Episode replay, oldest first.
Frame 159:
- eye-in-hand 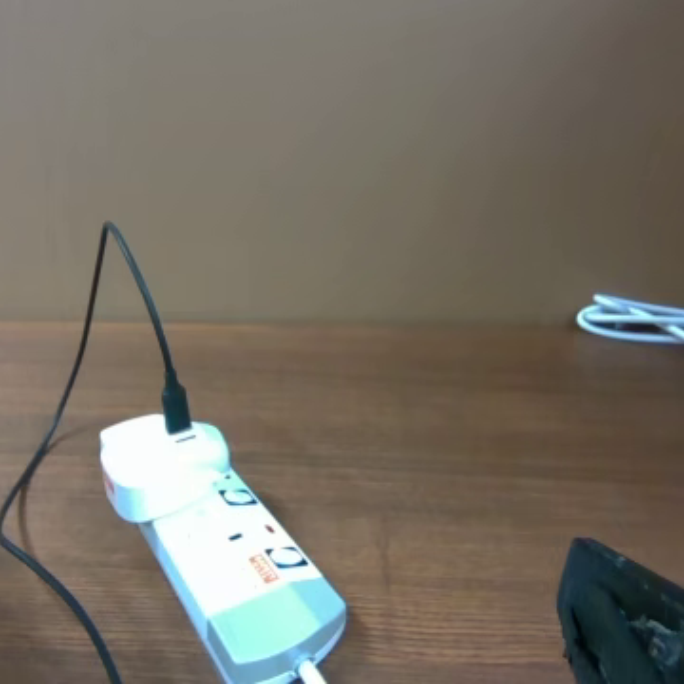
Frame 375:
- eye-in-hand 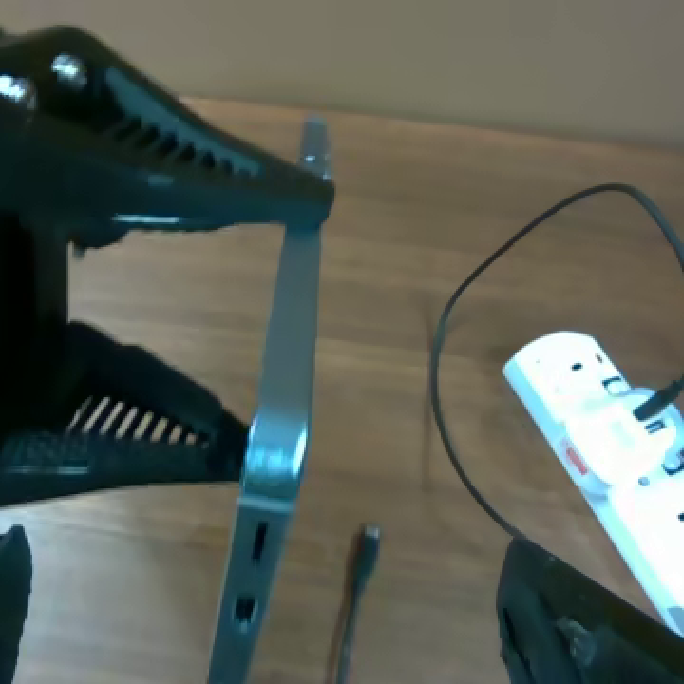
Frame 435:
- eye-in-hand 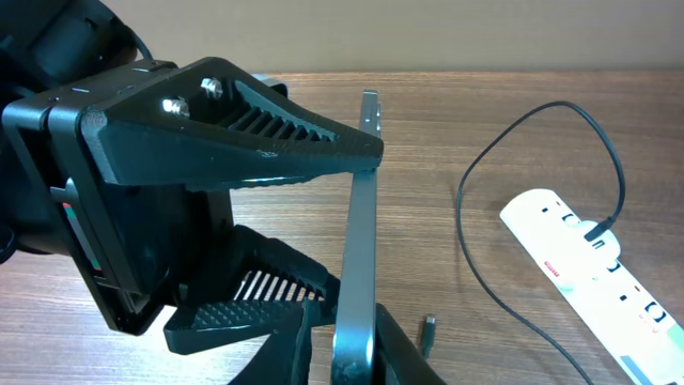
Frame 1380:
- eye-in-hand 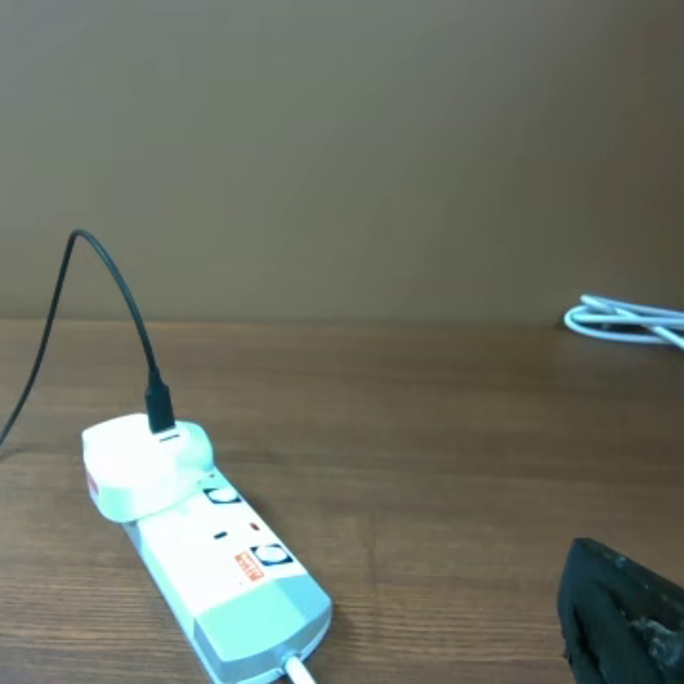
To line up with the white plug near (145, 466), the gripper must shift left.
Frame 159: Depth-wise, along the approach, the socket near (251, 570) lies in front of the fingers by 159 millimeters.
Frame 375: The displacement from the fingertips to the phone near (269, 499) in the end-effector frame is 1 millimeter right, 20 millimeters up and 9 millimeters back.
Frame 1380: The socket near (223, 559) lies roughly 231 millimeters from the fingertips.
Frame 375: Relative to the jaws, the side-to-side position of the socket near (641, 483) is 229 millimeters right.
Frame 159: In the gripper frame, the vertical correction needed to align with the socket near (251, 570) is 160 millimeters down.
